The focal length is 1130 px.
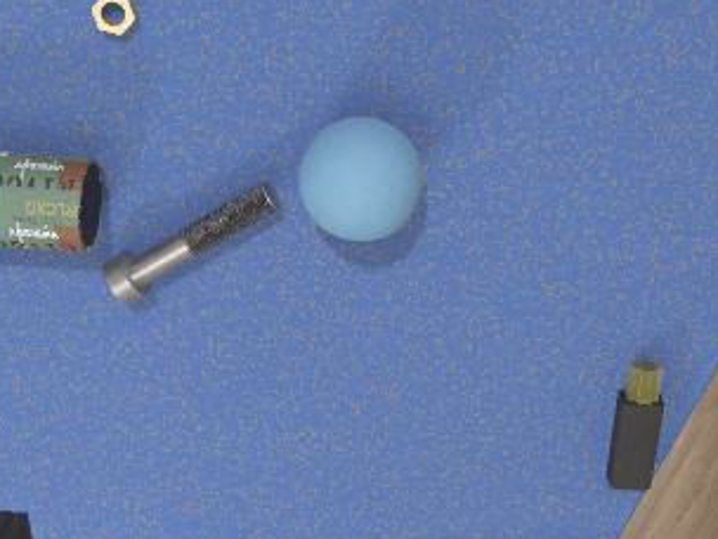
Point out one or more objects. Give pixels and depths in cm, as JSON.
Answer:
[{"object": "nut", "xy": [109, 22], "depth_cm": 38.4}, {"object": "ball", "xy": [360, 178], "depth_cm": 36.6}, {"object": "plug", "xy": [636, 426], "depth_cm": 44.1}, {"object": "bolt", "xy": [185, 244], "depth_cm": 40.8}, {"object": "battery", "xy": [1, 199], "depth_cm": 38.4}]

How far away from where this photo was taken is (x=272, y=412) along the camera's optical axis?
45.6cm

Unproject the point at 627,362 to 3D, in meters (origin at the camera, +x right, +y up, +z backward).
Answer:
(0.105, -0.036, -0.442)

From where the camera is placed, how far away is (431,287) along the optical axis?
43.0 cm

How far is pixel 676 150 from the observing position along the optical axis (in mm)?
403

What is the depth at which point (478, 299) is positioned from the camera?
431mm

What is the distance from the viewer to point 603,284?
0.427 metres

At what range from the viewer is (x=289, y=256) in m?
0.425

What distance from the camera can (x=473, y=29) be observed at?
385mm

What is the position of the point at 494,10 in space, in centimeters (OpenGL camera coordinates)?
(4.7, 8.9, -38.2)

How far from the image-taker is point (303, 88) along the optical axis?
39.6 centimetres
